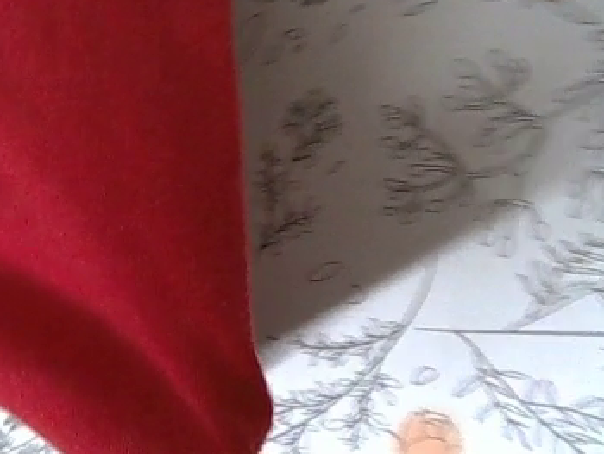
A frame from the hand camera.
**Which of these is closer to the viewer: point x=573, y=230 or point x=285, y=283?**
Point x=573, y=230

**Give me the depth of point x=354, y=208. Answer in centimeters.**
20.0 centimetres

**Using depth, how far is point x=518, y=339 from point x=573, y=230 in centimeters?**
3.2 centimetres

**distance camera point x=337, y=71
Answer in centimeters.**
20.0 centimetres

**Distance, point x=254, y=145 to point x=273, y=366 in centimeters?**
7.0 centimetres

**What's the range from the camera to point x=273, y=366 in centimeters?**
21.3 centimetres

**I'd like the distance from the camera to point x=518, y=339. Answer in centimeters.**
18.5 centimetres

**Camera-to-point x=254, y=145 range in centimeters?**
21.1 centimetres

